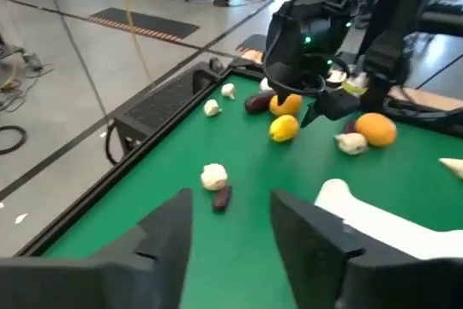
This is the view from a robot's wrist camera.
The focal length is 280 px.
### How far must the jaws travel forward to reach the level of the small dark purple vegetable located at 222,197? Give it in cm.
31.1

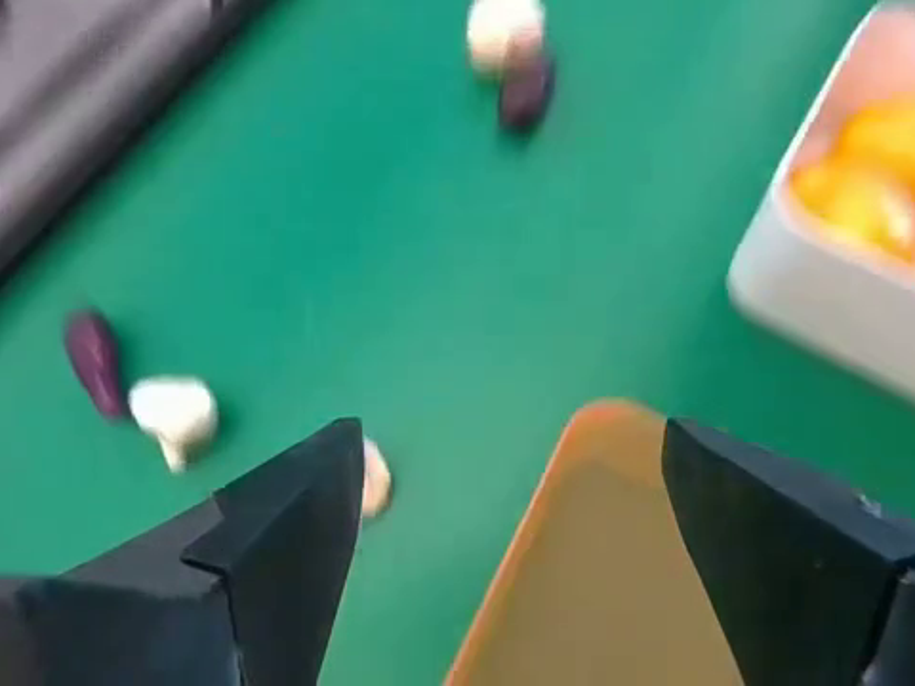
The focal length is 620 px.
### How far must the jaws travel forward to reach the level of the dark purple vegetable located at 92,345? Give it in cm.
18.2

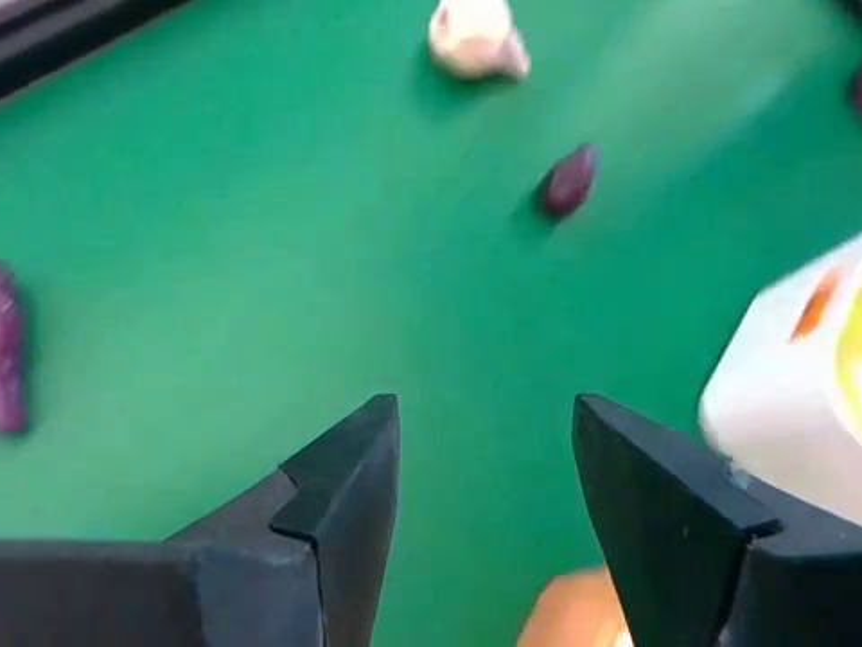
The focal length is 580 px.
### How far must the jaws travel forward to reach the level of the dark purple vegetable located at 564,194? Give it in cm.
21.2

